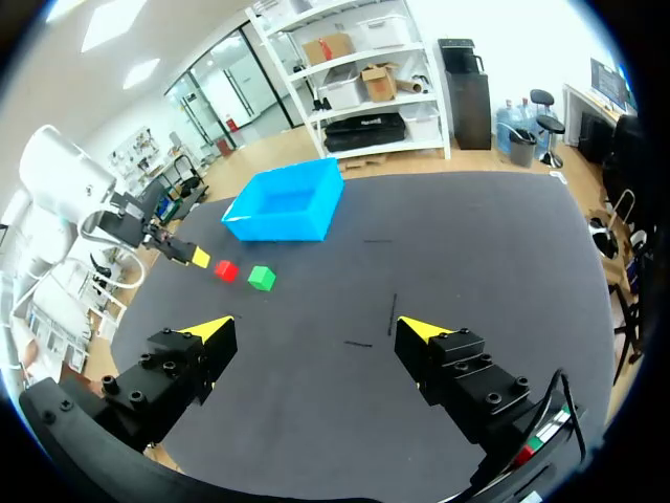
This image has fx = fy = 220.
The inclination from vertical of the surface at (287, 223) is 1°.
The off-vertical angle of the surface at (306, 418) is 90°.
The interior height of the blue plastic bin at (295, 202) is 7 cm.
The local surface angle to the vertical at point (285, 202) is 86°.
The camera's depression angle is 47°.
